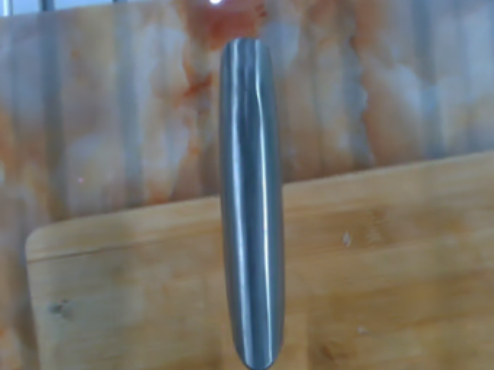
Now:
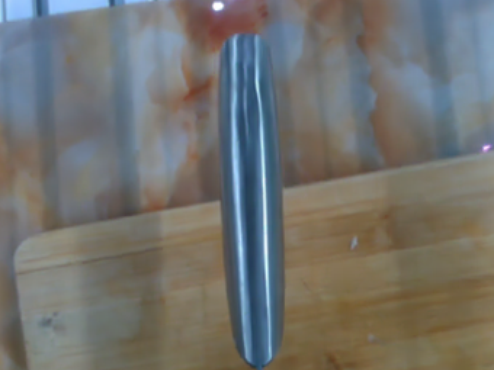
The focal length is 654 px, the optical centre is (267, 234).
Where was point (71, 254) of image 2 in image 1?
[80, 244]
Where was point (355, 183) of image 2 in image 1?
[348, 182]
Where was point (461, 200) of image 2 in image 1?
[447, 200]
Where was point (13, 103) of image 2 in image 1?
[21, 96]
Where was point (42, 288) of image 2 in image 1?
[51, 276]
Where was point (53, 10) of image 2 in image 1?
[58, 5]
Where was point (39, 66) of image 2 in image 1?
[46, 60]
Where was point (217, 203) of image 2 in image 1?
[217, 199]
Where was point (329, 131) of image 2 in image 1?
[324, 130]
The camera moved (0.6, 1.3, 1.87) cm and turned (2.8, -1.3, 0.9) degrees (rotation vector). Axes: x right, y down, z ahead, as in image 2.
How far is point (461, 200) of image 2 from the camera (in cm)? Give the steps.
In image 1: (447, 200)
Lens distortion: small
With the camera's turn undone = (447, 200) rotated by (-2.8, 1.3, -0.9) degrees = (462, 229)
Parallax in y = 229 - 200 = 29 px
Pixels from centre = 229 - 234 = -5 px
Depth = (focal length · move down - pixels from centre · move ahead) / parallax = (654 · 1.3 - (-5) · 1.87) / 29 = (850.2 - (-9.35)) / 29 = 859.55 / 29 = 29.6 cm
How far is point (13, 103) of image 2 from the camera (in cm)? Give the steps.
In image 1: (21, 96)
Lens distortion: small
With the camera's turn undone = (21, 96) rotated by (-2.8, 1.3, -0.9) degrees = (38, 134)
Parallax in y = 134 - 103 = 31 px
Pixels from centre = 134 - 234 = -100 px
Depth = (focal length · move down - pixels from centre · move ahead) / parallax = (654 · 1.3 - (-100) · 1.87) / 31 = (850.2 - (-187)) / 31 = 1037.2 / 31 = 33.5 cm
